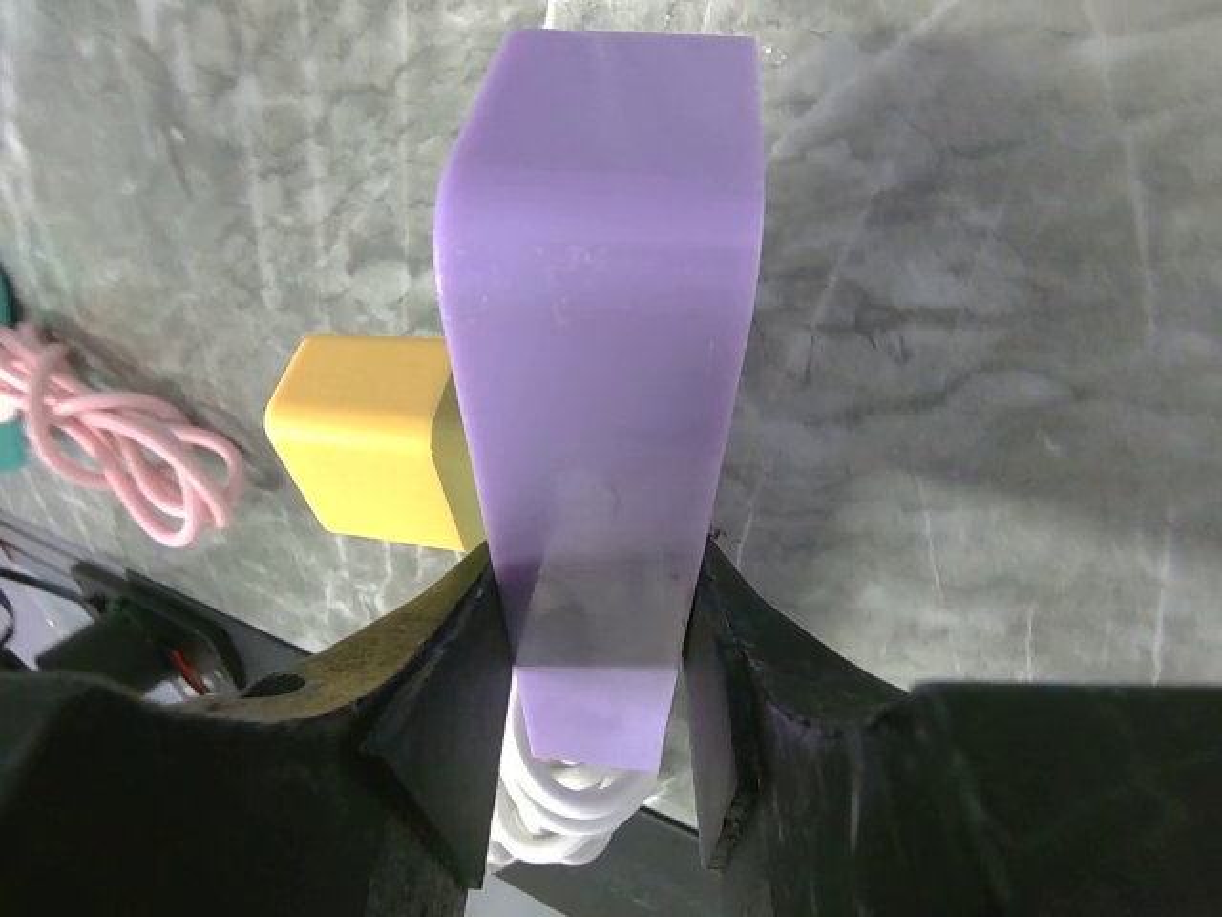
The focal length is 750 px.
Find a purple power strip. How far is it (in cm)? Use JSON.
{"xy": [600, 199], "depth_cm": 6.9}
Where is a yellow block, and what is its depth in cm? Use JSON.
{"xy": [363, 425], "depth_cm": 13.0}
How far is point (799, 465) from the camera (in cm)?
17.4
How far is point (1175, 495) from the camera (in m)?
0.13
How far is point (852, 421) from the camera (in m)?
0.16
